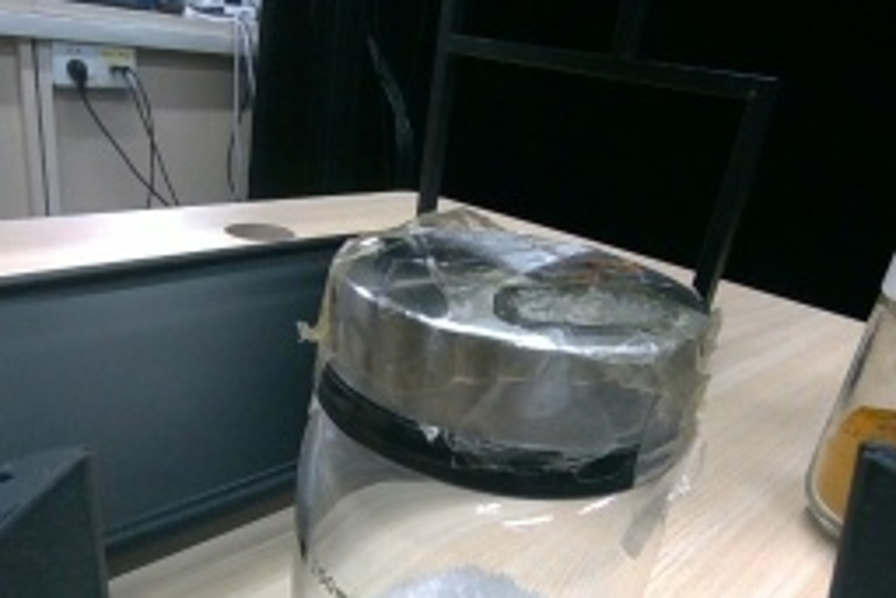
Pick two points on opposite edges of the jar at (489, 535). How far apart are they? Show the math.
Physical size ≈ 5.6 cm
Opposite edges: (299, 505), (651, 561)
Size in pixels = √((651 − 299)² + (561 − 505)²) = 356 px
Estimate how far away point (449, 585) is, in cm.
11.0
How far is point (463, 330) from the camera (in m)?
0.095
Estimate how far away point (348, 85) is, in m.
1.553
